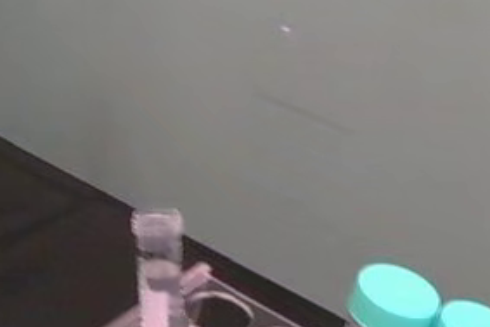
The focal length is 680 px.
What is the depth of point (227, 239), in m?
0.898
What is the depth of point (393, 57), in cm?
74.0
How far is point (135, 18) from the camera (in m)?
0.848
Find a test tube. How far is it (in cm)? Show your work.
Location: (160, 229)
Edges: (139, 295), (180, 293)
Apparent span = sqrt((180 - 139)^2 + (295 - 293)^2) = 41 px
Actual span: about 1.6 cm
Depth = focal length * actual span / apparent span = 680 * 1.6 / 41 = 26.5 cm
